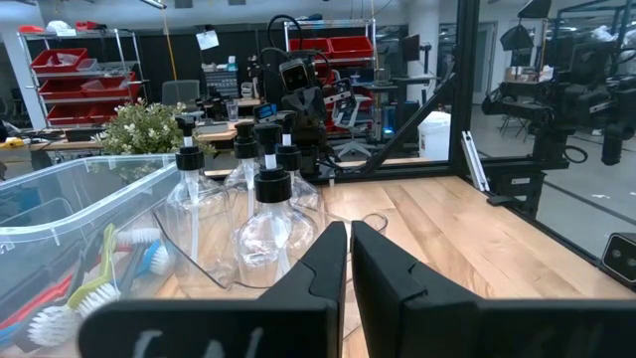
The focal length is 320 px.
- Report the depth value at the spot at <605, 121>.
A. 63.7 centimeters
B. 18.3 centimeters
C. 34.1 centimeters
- A
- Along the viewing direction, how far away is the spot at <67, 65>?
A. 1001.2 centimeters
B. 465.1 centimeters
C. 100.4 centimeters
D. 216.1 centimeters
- B
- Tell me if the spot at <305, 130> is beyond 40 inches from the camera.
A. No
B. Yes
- A
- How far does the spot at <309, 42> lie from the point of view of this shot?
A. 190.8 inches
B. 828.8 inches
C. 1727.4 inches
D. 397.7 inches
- A
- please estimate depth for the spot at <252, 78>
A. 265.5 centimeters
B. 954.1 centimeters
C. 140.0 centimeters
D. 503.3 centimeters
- D
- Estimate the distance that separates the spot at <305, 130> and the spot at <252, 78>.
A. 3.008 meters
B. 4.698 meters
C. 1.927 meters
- B
